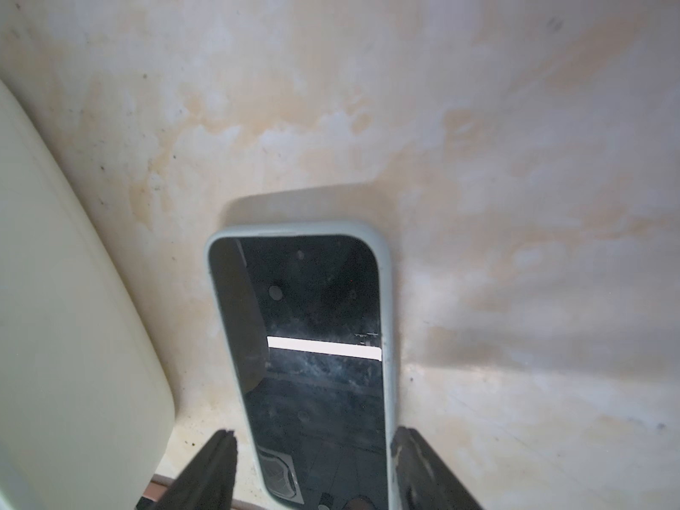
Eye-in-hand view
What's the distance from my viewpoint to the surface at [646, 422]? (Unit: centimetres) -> The camera is 9.3 cm from the surface at [646, 422].
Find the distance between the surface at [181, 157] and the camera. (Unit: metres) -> The depth is 0.108 m.
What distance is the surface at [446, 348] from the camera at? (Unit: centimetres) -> Looks like 10.4 cm.
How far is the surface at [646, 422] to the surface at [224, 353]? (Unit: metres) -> Around 0.159 m.
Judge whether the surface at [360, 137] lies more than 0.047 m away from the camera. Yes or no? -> Yes.
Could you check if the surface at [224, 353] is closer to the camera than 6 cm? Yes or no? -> No.
